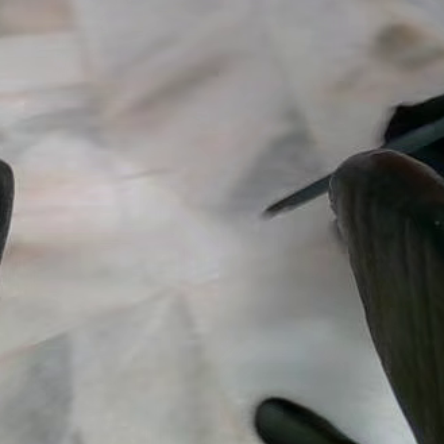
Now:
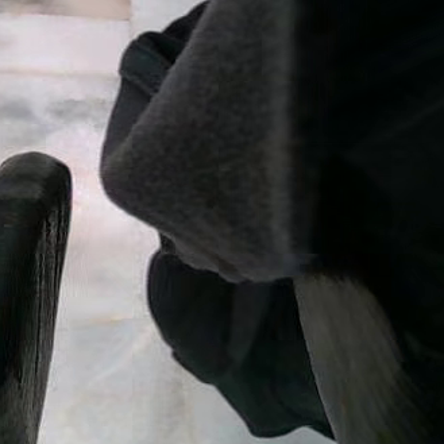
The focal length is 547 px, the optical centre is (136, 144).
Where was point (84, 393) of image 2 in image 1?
[115, 377]
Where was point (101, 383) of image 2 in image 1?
[128, 365]
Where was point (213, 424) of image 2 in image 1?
[235, 374]
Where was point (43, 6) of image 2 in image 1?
out of view
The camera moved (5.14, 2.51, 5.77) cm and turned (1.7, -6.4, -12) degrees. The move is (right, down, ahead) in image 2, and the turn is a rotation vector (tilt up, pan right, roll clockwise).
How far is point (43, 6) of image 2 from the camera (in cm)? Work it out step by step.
In image 1: out of view, so can't triangulate
Depth by eye ≈ 93.9 cm
